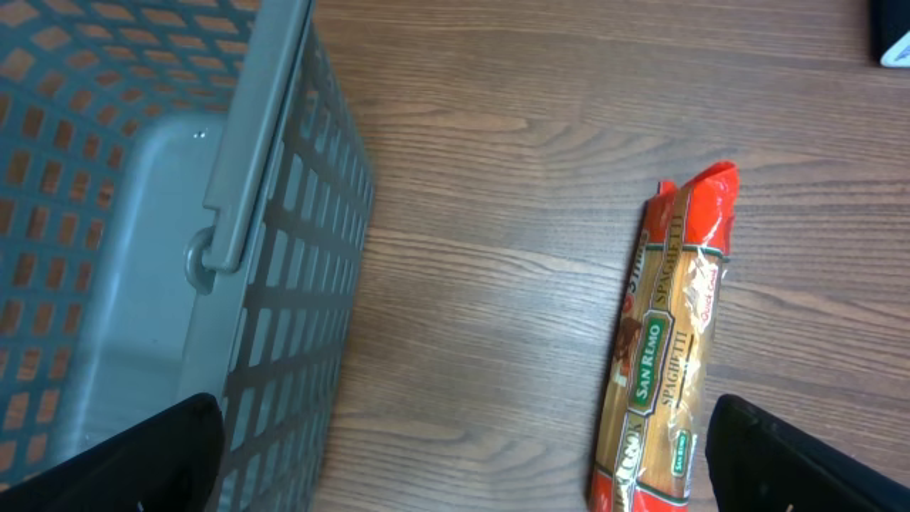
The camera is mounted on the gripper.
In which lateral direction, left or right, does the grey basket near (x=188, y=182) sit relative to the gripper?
Left

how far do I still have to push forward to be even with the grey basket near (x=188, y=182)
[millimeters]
Approximately 357 mm

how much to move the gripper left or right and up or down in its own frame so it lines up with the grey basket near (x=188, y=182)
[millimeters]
260 mm left, 58 mm down

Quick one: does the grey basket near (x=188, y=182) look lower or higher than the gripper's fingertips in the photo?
Higher

